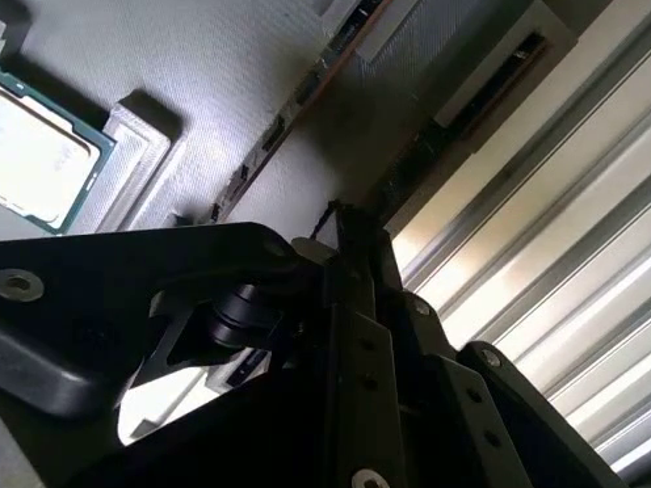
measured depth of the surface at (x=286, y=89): 5.9 inches
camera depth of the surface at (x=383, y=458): 2.6 inches
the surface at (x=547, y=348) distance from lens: 7.7 inches
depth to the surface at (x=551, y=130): 6.3 inches
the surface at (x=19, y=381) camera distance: 2.6 inches
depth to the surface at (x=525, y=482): 2.9 inches
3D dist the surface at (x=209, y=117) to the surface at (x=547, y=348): 5.9 inches
